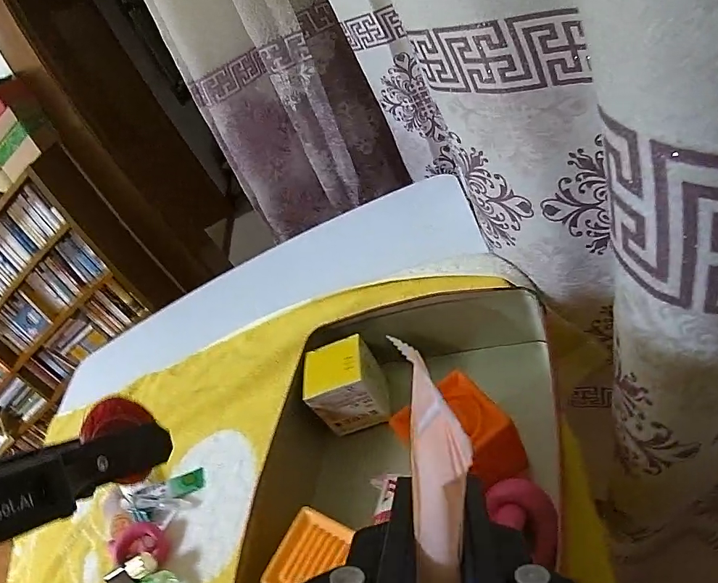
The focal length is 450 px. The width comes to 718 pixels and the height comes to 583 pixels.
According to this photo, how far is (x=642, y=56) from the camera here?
6.8 centimetres

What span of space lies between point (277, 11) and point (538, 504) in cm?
62.6

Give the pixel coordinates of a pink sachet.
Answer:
[439, 462]

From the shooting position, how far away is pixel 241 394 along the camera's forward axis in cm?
42.5

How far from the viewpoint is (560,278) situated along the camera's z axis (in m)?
0.341

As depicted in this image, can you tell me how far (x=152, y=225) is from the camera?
1.634 m

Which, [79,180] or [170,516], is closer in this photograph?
[170,516]

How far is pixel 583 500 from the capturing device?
200 mm

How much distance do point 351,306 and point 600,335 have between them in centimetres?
24.1

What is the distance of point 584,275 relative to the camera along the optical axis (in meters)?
0.329

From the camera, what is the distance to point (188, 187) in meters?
2.373

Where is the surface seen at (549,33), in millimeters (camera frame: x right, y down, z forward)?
(97, -153, 206)

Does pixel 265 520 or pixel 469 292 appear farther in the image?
pixel 469 292

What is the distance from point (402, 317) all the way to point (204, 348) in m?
0.306

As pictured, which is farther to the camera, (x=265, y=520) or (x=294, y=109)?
(x=294, y=109)

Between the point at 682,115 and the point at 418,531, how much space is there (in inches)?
4.25

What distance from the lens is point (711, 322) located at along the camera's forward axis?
0.305 feet

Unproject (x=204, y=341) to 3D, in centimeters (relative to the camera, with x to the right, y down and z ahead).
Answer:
(-20.0, 5.7, 54.6)
